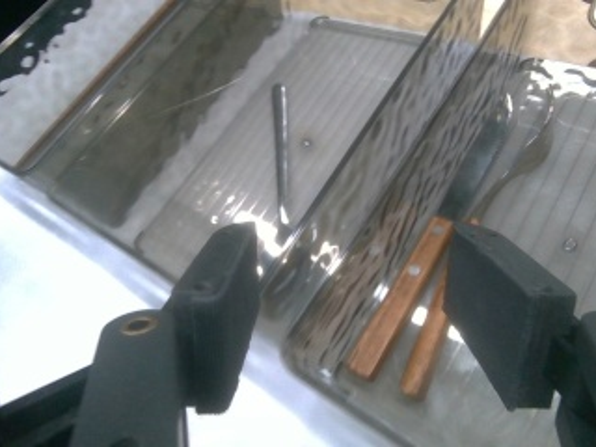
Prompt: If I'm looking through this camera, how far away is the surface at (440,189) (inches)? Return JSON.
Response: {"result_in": 9.3}

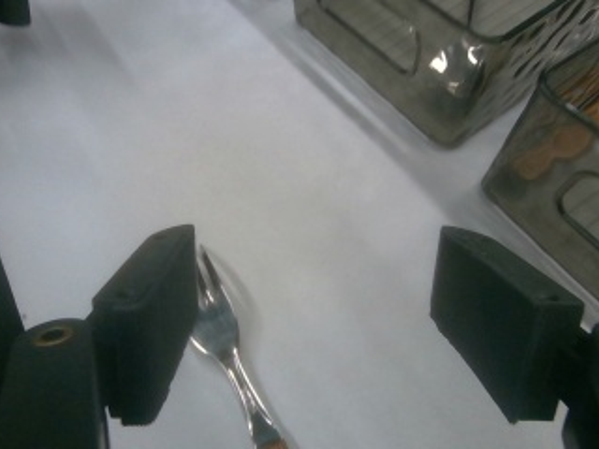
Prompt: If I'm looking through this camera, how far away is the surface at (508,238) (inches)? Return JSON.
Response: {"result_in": 8.3}

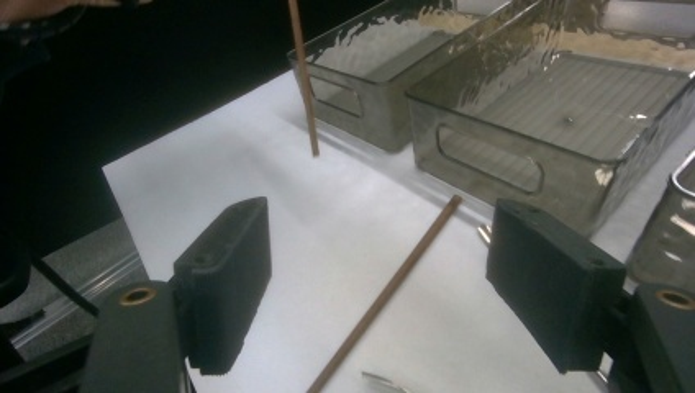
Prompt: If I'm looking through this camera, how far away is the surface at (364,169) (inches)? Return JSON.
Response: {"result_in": 13.5}

